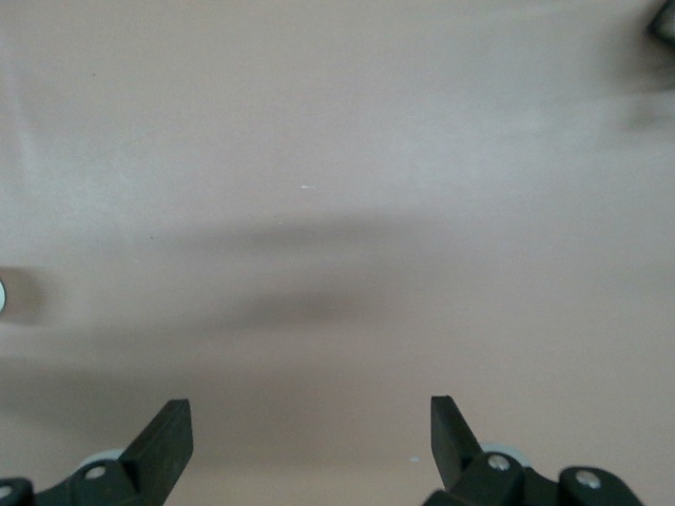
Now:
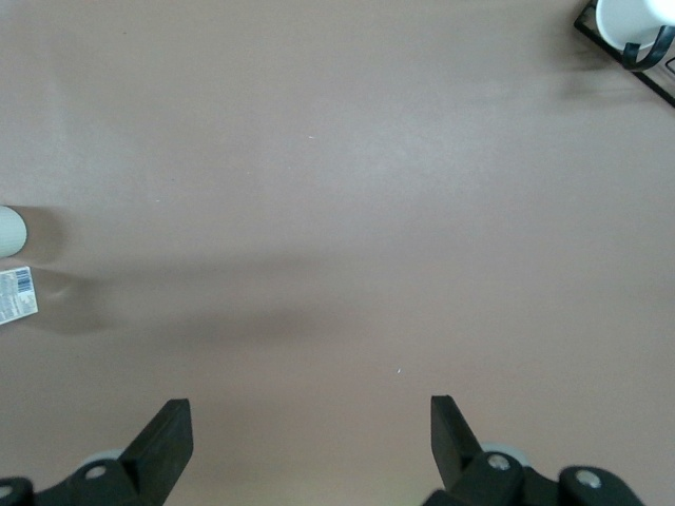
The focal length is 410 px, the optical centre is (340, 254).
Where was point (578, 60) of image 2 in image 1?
[650, 78]
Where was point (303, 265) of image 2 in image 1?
[300, 334]
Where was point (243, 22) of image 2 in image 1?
[221, 54]
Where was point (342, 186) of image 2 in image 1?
[343, 243]
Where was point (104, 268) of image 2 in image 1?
[85, 333]
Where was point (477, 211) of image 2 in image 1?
[511, 273]
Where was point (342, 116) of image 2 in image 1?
[341, 161]
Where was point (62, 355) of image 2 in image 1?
[48, 424]
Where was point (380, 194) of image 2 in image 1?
[389, 253]
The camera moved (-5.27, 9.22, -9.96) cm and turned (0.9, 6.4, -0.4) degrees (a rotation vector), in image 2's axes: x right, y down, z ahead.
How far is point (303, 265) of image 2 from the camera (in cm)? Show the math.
In image 1: (300, 334)
Lens distortion: small
Without the rotation = (300, 334) rotated by (-0.9, -6.4, 0.4) degrees = (252, 342)
Shift in y = 342 - 265 = 77 px
Pixels from centre = 342 - 254 = 88 px
Depth = (focal length · move down - pixels from centre · move ahead) / shift = (410 · 9.22 - 88 · (-9.96)) / 77 = (3780.2 - (-876.48)) / 77 = 4656.68 / 77 = 60.5 cm
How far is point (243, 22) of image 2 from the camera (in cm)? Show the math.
In image 1: (221, 54)
Lens distortion: small
Without the rotation = (221, 54) rotated by (-0.9, -6.4, 0.4) degrees = (172, 53)
Shift in x = 172 - 243 = -71 px
Pixels from centre = 172 - 340 = -168 px
Depth = (focal length · move right - pixels from centre · move ahead) / shift = (410 · (-5.27) - (-168) · (-9.96)) / (-71) = (-2160.7 - 1673.28) / (-71) = -3833.98 / (-71) = 54.0 cm
